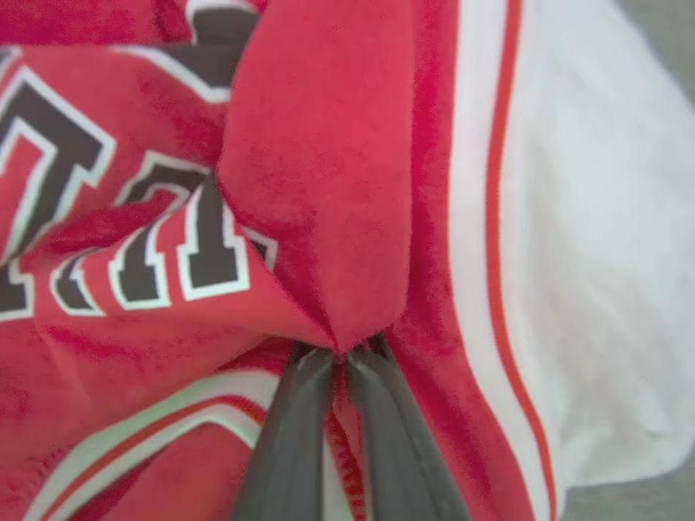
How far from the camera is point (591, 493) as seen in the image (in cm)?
12.0

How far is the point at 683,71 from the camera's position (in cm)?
14.8

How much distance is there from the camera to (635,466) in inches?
4.72

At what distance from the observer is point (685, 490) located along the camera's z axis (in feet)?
0.388

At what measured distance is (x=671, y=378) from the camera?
0.125 meters

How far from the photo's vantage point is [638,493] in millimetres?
119

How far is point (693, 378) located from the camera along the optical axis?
12.4cm

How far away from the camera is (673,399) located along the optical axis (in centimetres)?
12.2
